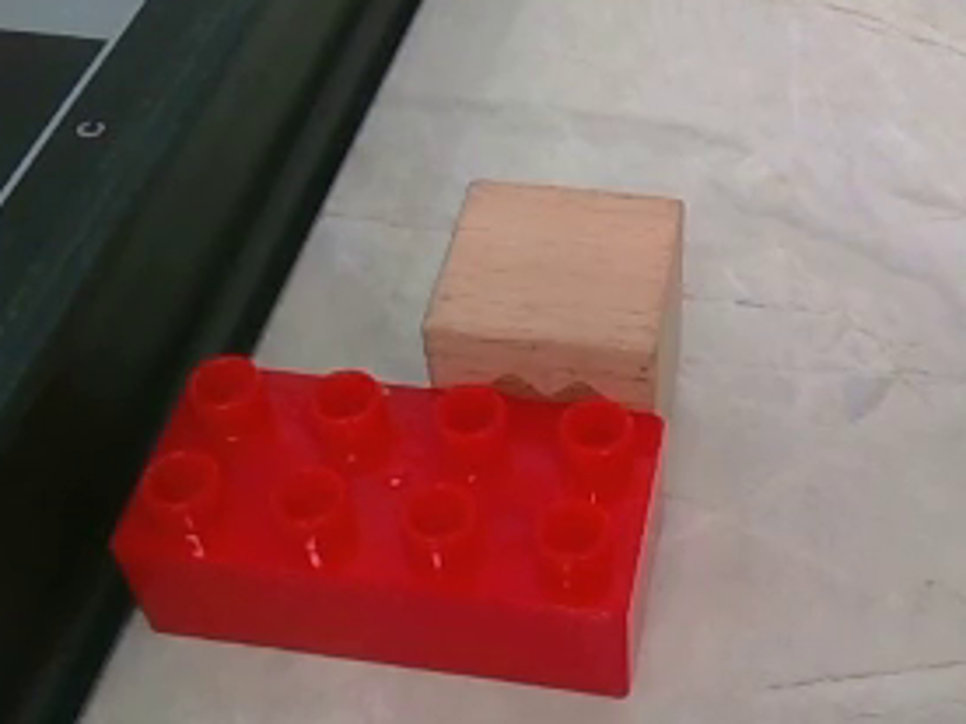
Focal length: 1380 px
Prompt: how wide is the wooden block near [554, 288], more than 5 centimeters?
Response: nope

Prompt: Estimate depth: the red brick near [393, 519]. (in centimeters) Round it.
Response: 17 centimeters

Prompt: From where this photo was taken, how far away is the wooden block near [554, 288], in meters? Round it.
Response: 0.18 meters

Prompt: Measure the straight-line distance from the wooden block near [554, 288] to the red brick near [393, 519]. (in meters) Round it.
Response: 0.04 meters

